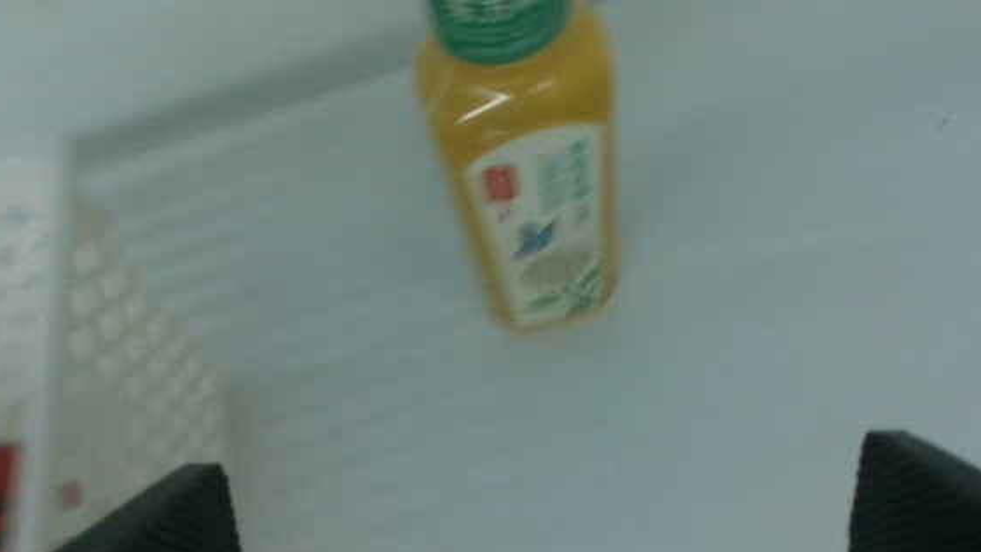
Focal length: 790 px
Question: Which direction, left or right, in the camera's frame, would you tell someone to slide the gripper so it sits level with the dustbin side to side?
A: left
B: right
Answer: A

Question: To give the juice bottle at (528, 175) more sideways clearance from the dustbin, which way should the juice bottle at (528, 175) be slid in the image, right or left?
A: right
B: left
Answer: A

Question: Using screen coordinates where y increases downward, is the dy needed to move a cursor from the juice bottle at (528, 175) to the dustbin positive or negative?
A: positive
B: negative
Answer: A

